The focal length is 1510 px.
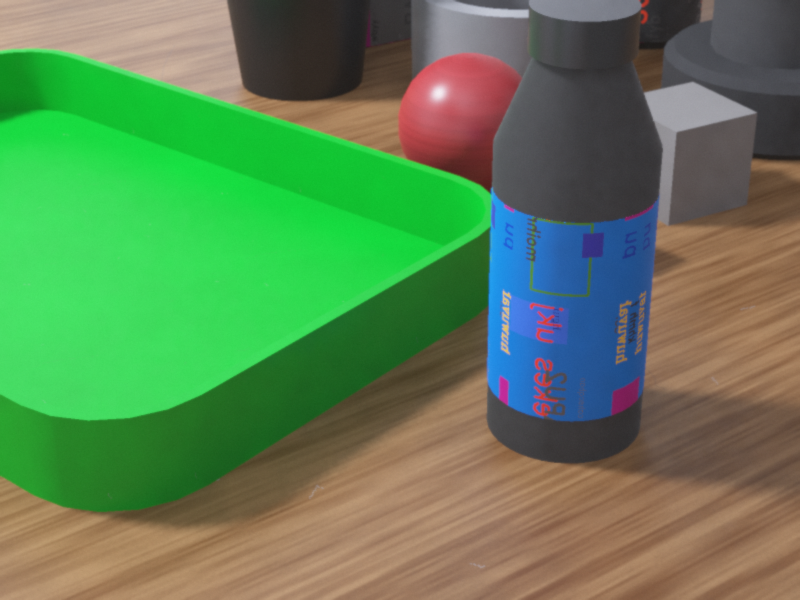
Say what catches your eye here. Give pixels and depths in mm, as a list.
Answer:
- ball [457,114]: 577 mm

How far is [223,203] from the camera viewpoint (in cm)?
60.1

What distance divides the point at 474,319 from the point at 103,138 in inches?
8.77

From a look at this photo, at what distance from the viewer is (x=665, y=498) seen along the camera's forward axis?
43.0cm

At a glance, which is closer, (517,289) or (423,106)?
(517,289)

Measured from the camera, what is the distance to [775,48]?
0.64m

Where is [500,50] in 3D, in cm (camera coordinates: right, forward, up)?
(4.5, 67.0, 11.1)

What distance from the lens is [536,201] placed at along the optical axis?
0.41m

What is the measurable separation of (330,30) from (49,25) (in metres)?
0.20

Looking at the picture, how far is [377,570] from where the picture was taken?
1.321ft

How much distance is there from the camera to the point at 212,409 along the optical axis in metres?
0.43

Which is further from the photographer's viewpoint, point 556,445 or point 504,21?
point 504,21

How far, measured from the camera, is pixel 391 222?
22.81 inches

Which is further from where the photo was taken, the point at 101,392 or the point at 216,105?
the point at 216,105

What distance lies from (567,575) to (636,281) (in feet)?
0.28

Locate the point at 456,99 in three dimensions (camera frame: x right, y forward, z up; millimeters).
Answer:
(22, 578, 77)

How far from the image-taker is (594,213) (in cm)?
40.7

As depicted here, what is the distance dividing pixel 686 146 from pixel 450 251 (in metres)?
0.12
